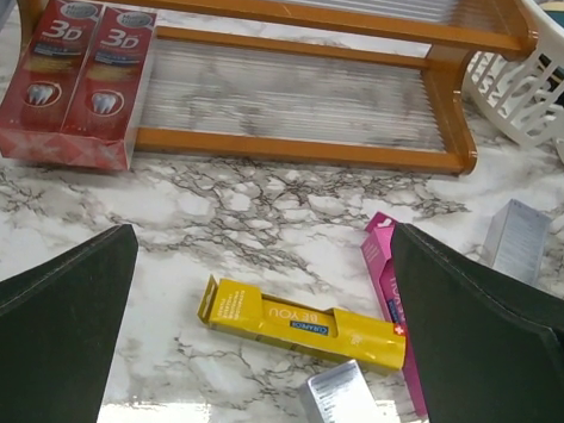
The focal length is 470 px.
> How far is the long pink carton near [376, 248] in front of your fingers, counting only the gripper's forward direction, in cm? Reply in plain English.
About 14.5 cm, forward only.
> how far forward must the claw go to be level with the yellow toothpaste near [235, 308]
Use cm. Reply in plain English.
Something like 7.5 cm.
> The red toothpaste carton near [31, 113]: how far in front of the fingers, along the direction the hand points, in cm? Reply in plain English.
Around 21.9 cm to go.
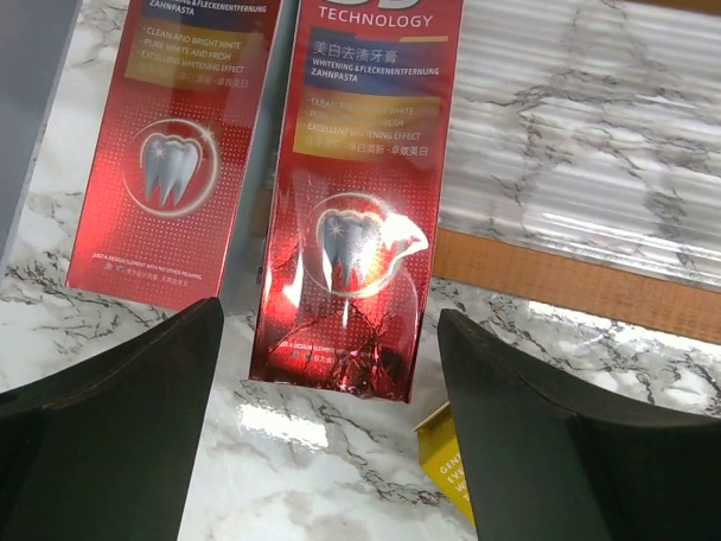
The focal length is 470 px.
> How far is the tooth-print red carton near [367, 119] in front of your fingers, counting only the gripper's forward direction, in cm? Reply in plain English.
About 5.5 cm, forward only.
